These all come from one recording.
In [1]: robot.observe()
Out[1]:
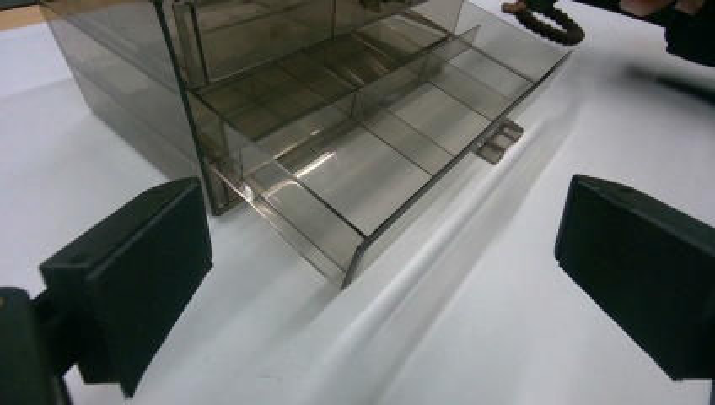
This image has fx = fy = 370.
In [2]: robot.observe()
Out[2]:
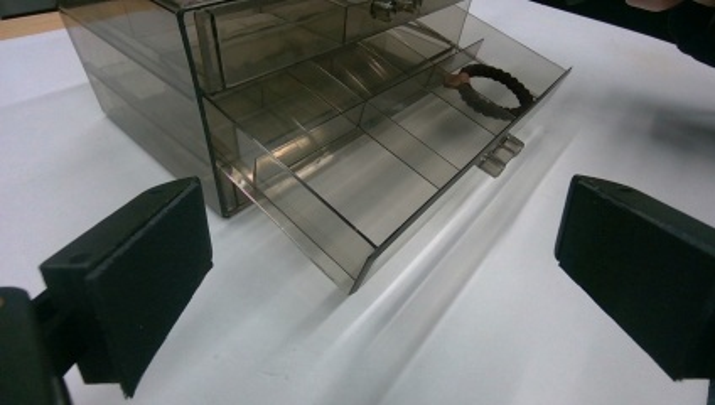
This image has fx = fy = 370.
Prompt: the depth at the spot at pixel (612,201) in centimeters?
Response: Roughly 6.8 cm.

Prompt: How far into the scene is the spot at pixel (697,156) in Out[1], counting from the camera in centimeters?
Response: Somewhere near 27.7 cm.

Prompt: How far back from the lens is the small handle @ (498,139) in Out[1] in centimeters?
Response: It's 18.8 cm away.

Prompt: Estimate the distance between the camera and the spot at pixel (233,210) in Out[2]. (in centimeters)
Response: Estimated at 19.2 cm.

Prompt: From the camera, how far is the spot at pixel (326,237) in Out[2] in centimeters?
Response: 14.0 cm from the camera.

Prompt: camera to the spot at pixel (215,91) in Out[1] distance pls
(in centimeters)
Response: 15.3 cm, roughly.

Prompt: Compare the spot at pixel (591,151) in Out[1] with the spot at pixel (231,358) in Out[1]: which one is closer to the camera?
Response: The spot at pixel (231,358) in Out[1], by the look of it.

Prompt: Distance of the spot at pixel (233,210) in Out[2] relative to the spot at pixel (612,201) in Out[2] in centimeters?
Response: I'd say 16.8 cm.

